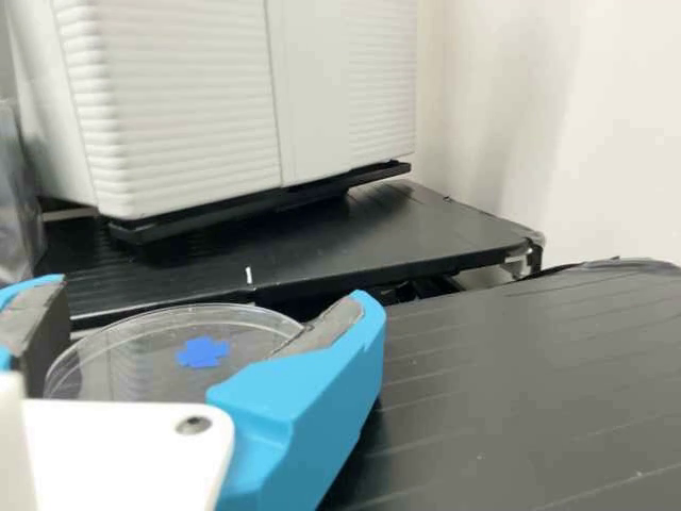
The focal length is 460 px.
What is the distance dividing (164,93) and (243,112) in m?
0.058

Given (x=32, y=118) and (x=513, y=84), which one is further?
(x=513, y=84)

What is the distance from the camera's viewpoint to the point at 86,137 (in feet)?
0.973

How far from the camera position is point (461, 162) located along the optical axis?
0.484 metres

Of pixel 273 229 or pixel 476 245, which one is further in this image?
pixel 273 229

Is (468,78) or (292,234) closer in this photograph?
(292,234)

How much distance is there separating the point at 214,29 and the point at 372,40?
0.523ft

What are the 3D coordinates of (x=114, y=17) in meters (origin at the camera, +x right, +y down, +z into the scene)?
(-0.131, -0.136, 0.268)

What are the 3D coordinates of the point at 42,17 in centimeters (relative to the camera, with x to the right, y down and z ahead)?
(-18.8, -14.8, 29.0)

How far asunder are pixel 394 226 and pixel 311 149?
9.6cm

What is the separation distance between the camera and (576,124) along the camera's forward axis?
1.156 ft

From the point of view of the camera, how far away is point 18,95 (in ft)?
1.190

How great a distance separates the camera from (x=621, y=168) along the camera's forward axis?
325 mm

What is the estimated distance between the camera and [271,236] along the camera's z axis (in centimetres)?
37.3

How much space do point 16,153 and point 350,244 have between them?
24.0 cm

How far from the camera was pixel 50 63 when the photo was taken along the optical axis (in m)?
0.302

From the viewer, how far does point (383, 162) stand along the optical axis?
49.1 cm
